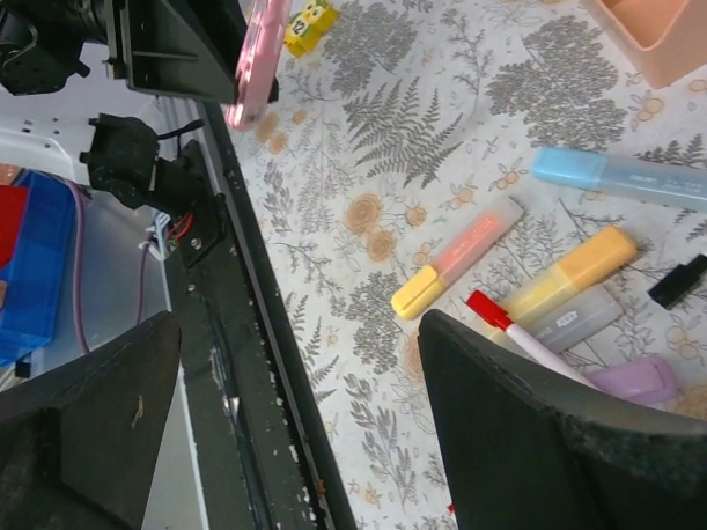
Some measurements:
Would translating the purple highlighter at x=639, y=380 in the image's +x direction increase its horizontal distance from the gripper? yes
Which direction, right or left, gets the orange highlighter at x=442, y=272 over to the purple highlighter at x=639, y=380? right
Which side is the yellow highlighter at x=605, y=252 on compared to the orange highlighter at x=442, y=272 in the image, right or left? right
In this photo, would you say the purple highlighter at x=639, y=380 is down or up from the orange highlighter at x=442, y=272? down
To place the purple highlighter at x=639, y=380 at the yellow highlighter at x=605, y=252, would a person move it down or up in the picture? up
